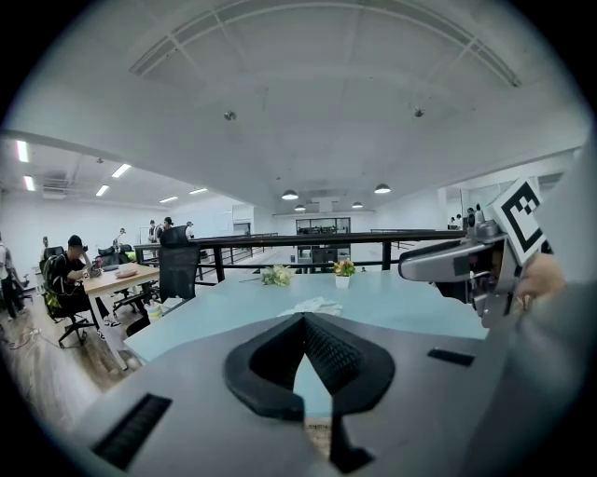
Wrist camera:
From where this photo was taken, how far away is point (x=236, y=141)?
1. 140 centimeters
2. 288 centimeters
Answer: 2
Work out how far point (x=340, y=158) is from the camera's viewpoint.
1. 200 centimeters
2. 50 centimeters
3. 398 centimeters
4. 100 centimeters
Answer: 3
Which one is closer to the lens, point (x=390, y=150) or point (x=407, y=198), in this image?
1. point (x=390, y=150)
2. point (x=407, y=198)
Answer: 1
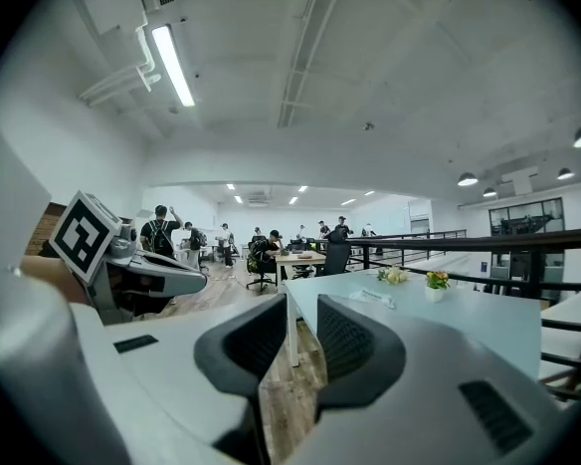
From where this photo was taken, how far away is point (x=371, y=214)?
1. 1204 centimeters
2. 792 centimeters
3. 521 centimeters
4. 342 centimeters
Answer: 3
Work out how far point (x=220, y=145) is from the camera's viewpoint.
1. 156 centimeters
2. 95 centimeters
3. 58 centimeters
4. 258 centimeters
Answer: 4
